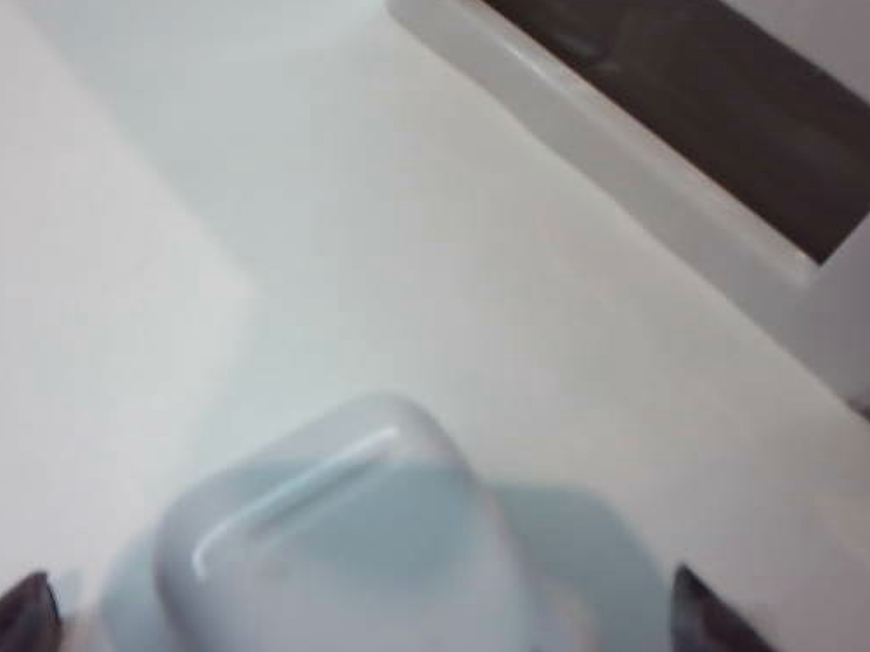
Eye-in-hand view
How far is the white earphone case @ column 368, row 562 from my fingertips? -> It's 0.006 m.
